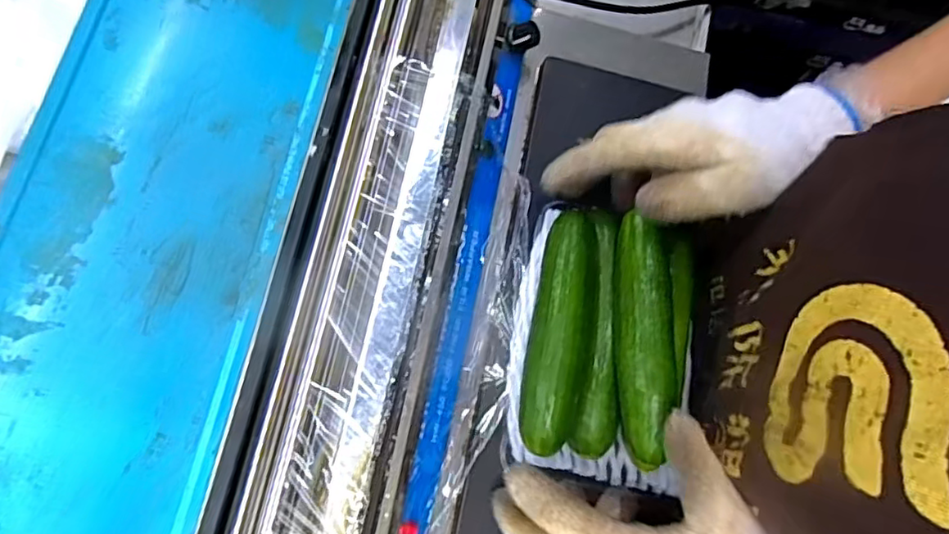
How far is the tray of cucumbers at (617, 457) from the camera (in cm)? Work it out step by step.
Opposite edges: (546, 208), (671, 495)
Actual size: about 18.4 cm
Size in the image = sqrt((671 - 546)^2 + (495 - 208)^2) = 313 px
Focal length: about 590 px
Depth = focal length * actual size / size in the image = 590 * 18.4 / 313 = 34.7 cm
